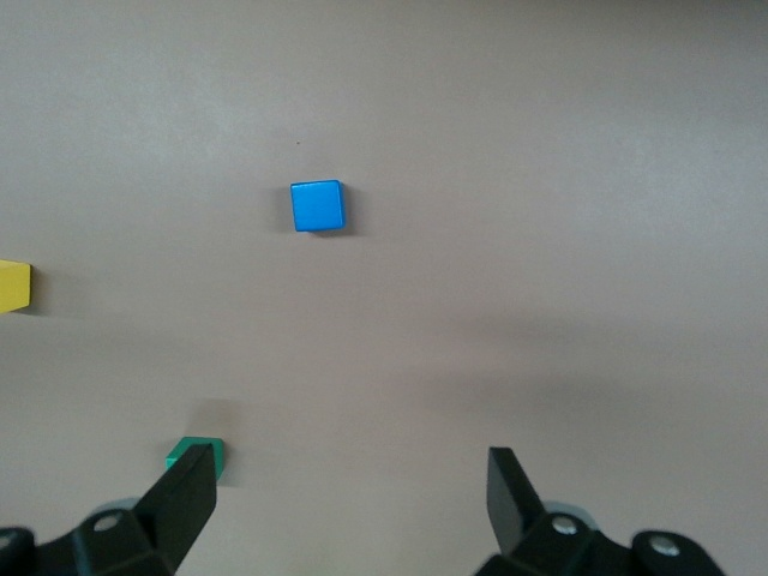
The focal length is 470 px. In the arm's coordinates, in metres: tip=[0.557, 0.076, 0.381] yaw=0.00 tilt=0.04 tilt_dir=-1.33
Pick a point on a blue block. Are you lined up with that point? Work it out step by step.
Blue block: pixel (318, 201)
Going straight down, the gripper lands at: (370, 288)
Error right in the picture ≈ -0.051 m
Error up in the picture ≈ 0.100 m
Picture right, in the arm's axes = (cos(yaw), sin(yaw)) = (cos(0.00), sin(0.00)) = (1.000, 0.000)
Picture up, in the arm's axes = (-sin(yaw), cos(yaw)) = (0.000, 1.000)
Move = error right × picture right + error up × picture up = -0.051 × (1.000, 0.000) + 0.100 × (0.000, 1.000) = (-0.051, 0.100) m
Goal = tip + move = (0.557, 0.076) + (-0.051, 0.100) = (0.506, 0.176) m
Length of the move = √((-0.051)² + 0.100²) = 0.112 m
Lined up (within 0.02 m)? 0.112 ≥ 0.02, so no
